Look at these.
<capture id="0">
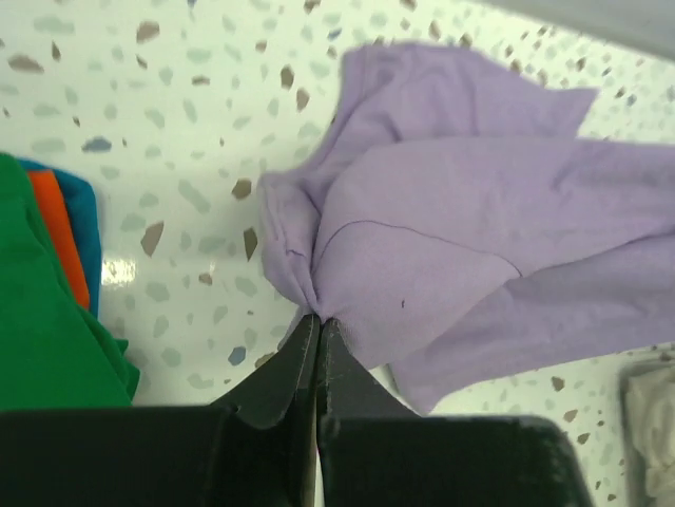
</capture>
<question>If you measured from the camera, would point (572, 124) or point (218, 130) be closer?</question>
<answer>point (218, 130)</answer>
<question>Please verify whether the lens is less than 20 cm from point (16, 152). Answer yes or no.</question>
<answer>No.</answer>
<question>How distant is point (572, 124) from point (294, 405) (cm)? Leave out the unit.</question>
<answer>52.0</answer>
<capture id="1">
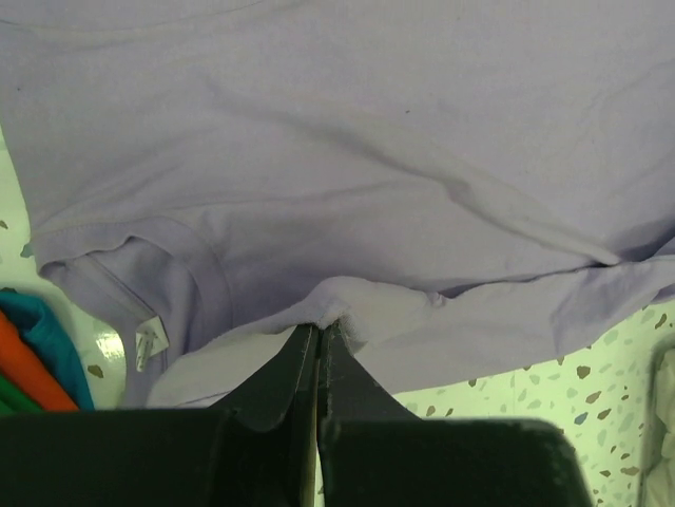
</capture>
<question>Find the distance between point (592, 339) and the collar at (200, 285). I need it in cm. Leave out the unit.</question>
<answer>37.4</answer>
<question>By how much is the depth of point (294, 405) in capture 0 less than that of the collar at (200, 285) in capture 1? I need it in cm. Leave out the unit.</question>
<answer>22.0</answer>
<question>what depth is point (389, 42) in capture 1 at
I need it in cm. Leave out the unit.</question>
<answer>29.6</answer>
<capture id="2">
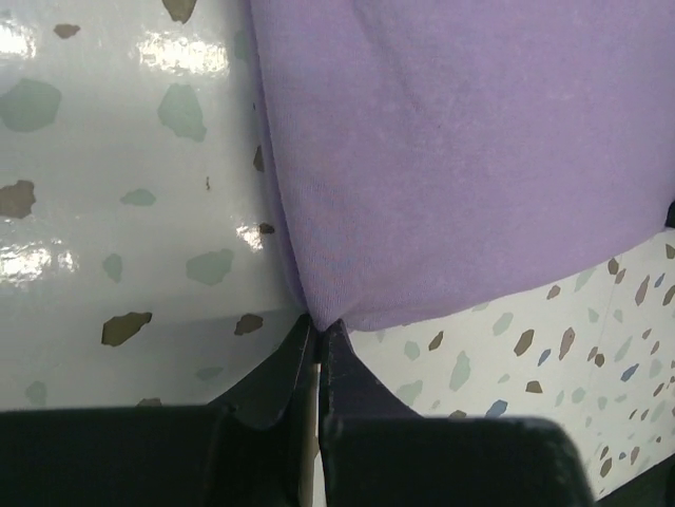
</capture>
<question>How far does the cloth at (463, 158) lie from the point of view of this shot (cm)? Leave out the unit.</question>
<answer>15.7</answer>
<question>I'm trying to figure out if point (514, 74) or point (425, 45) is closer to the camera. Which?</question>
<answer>point (425, 45)</answer>
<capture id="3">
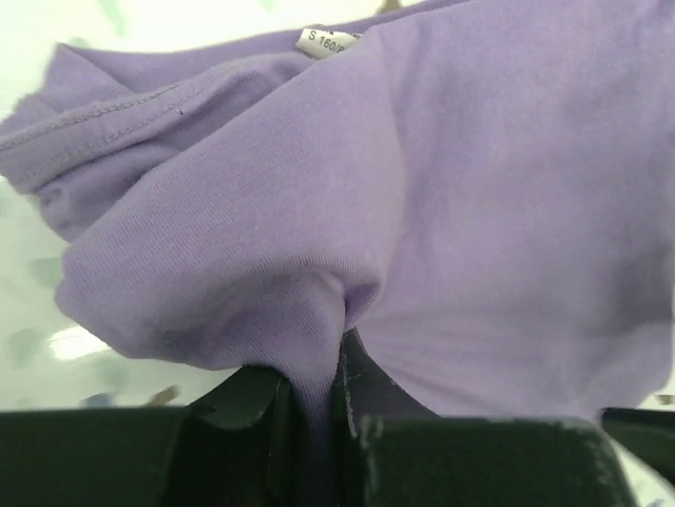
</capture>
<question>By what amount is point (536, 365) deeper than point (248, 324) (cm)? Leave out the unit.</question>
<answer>10.5</answer>
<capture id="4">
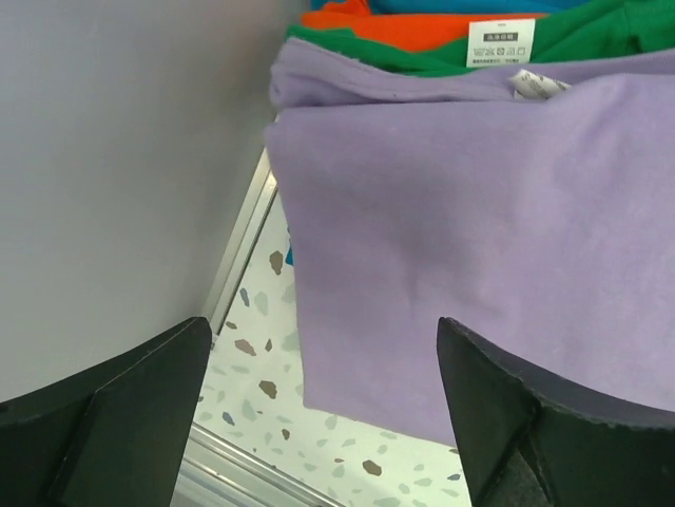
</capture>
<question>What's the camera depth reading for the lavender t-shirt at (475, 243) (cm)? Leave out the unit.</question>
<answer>20.7</answer>
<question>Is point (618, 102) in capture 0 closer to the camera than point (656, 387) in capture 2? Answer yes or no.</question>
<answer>No.</answer>
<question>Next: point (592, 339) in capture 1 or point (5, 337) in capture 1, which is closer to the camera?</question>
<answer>point (5, 337) in capture 1</answer>
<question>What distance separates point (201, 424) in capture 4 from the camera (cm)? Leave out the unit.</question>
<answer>39.4</answer>
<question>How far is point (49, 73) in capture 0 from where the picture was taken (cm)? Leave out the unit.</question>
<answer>29.9</answer>
